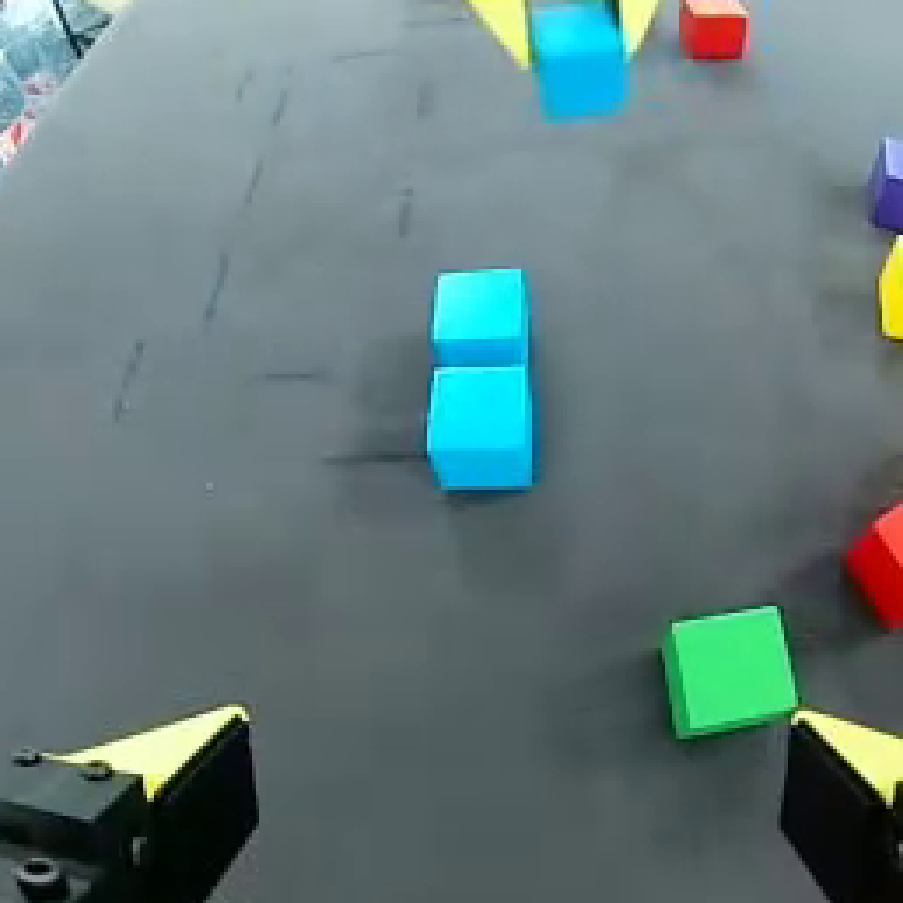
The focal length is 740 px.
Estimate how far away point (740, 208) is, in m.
0.30
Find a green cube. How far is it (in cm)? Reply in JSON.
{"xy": [729, 666], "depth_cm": 18.5}
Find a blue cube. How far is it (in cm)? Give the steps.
Pixel: (477, 404)
Endpoints: (481, 369), (481, 488)
Apparent size = 488 − 369 = 119 px
True size ≈ 3.8 cm
Depth = focal length × true size / apparent size = 740 × 3.8 / 119 = 23.6 cm
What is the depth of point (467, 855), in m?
0.19
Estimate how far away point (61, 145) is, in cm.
39.0
